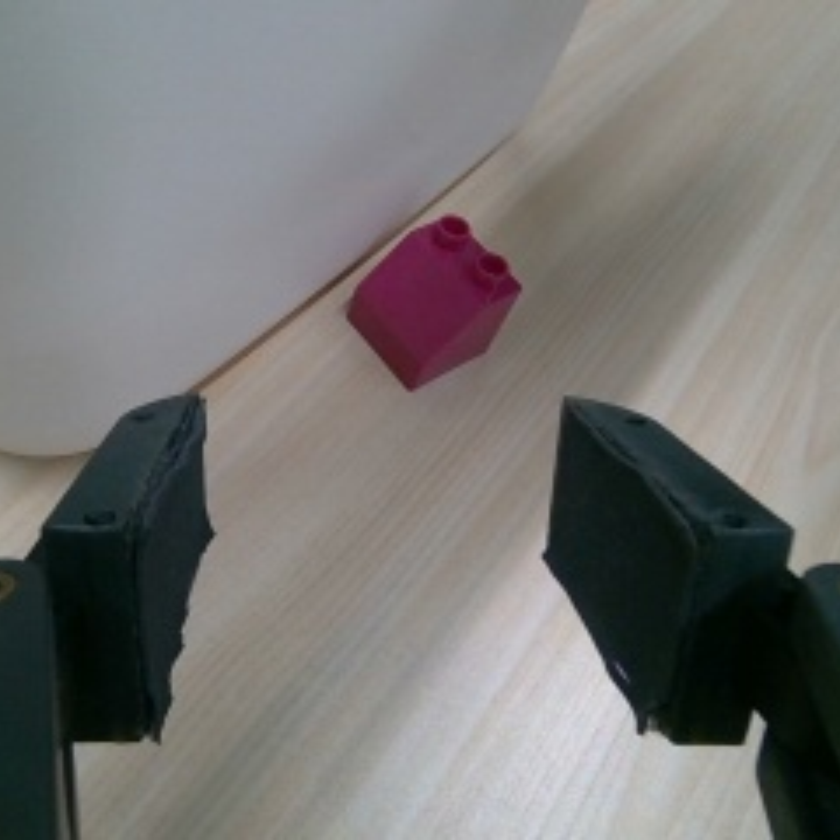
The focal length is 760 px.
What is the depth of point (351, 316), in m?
0.226
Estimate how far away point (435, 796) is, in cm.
16.2
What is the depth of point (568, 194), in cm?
28.0
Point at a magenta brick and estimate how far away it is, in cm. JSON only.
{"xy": [435, 302], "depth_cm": 20.7}
